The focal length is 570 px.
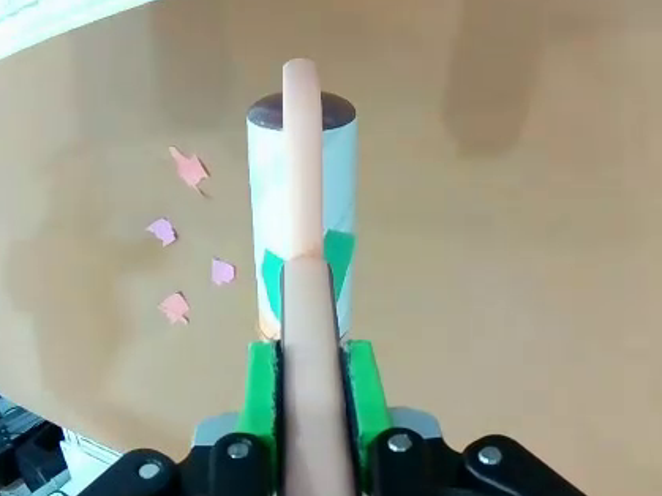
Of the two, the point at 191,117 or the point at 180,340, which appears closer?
the point at 191,117

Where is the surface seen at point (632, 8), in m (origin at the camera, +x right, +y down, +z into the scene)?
(0.176, -0.140, 0.282)

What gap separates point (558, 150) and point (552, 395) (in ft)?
0.55

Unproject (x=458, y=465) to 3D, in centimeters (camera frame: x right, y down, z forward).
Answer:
(3.0, 5.1, 12.6)

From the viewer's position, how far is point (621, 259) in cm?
32.4

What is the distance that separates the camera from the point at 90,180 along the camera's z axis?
57.3 cm

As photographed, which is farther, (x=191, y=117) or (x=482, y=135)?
(x=191, y=117)

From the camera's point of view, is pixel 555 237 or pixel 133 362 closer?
pixel 555 237

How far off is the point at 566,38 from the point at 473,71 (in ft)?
0.21

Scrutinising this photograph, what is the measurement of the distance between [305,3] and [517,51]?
15.9cm

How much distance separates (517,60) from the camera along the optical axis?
32.8 centimetres

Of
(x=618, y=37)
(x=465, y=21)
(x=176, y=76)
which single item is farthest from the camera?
(x=176, y=76)

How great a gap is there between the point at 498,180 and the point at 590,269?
0.267 ft

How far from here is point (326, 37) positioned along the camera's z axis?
1.286ft

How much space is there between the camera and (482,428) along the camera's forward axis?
404 mm

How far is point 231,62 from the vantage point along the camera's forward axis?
440 mm

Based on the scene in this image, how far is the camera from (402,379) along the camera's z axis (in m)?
0.43

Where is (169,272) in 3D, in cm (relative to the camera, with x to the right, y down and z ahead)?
(-15.6, 2.4, 54.0)

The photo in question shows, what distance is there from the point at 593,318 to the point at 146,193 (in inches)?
16.01

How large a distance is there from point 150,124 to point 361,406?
1.405 ft

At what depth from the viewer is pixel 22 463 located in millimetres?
2028

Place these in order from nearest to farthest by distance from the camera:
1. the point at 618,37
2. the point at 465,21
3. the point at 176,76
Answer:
the point at 618,37, the point at 465,21, the point at 176,76

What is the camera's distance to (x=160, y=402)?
0.61m
